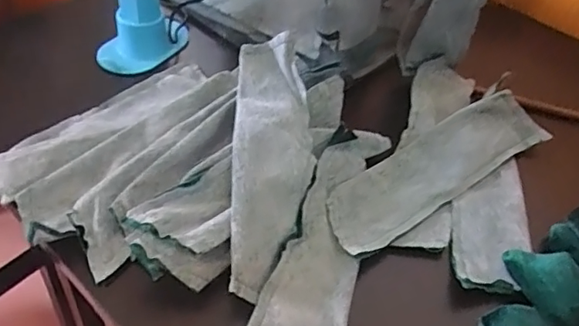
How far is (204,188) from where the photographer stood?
0.332m

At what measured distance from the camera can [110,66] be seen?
17.98 inches

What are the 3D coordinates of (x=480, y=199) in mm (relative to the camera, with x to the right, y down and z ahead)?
(130, 25, 381)

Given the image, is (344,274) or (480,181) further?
(480,181)

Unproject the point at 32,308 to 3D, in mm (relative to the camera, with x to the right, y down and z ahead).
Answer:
(-496, 281, 1078)

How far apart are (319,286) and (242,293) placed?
0.046 metres

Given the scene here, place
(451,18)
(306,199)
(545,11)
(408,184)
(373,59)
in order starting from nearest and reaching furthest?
(306,199), (408,184), (451,18), (373,59), (545,11)

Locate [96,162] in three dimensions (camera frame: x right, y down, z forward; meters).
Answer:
(-0.126, 0.000, 0.364)

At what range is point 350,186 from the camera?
0.371 m

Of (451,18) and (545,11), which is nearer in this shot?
(451,18)

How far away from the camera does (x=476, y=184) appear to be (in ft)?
1.276

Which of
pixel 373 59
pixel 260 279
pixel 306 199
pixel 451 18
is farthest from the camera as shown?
pixel 373 59

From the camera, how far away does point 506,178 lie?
0.398m

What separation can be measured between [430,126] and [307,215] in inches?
5.33

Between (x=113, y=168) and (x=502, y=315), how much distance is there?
250mm

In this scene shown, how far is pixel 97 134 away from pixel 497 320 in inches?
11.06

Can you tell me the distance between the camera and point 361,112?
0.483m

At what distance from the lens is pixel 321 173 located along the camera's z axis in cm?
36.0

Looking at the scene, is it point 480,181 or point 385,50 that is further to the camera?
point 385,50

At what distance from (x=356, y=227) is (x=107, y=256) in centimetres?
15.1

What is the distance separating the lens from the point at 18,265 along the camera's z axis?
0.805 metres

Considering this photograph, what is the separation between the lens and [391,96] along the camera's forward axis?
50.3 centimetres

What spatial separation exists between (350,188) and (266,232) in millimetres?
74
